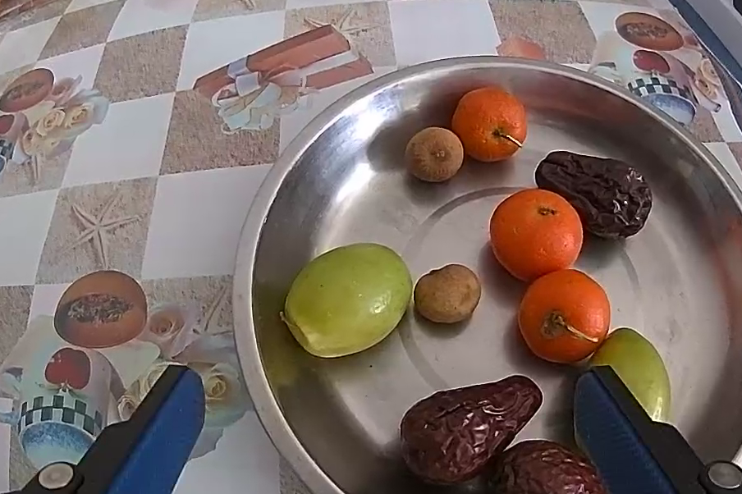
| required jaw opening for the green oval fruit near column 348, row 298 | 4.9 centimeters. |
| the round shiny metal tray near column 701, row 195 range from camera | 21.1 centimeters. |
